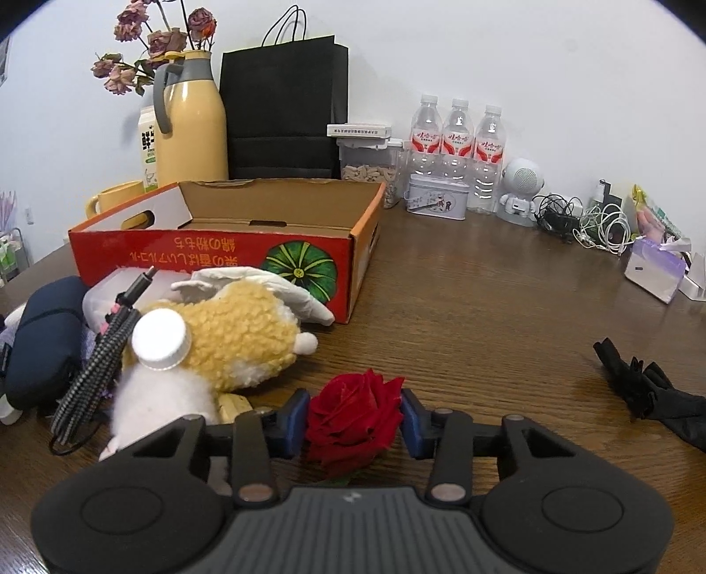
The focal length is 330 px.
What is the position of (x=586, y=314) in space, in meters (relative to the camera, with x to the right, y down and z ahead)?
(0.248, -0.005, 0.287)

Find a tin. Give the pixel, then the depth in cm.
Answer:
(436, 201), 52.5 cm

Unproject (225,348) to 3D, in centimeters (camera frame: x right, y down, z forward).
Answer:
(-6.3, 1.4, 15.1)

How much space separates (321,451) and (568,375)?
0.650ft

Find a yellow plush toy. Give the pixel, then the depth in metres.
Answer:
[238, 336], 0.154 metres

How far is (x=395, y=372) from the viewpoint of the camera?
8.25 inches

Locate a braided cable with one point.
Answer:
[94,367]

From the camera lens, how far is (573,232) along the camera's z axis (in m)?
0.520

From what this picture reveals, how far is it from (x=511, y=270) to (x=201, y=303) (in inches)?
13.66

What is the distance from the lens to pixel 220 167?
0.511 m

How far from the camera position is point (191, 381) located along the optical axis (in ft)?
0.441

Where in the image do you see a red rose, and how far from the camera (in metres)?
(353, 417), 0.127 metres

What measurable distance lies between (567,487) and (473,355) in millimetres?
183

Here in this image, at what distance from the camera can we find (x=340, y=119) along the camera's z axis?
544 mm

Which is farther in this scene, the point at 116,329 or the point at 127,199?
the point at 127,199

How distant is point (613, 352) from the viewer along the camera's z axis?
19.2 centimetres

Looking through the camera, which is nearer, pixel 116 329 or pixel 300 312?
pixel 116 329

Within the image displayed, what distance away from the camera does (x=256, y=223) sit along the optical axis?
1.488 ft

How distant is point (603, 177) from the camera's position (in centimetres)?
51.7

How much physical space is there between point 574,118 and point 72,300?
0.845 meters

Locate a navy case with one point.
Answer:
(45, 339)

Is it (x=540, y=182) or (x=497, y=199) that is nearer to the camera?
(x=540, y=182)

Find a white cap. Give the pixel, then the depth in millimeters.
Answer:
(160,337), 130 millimeters
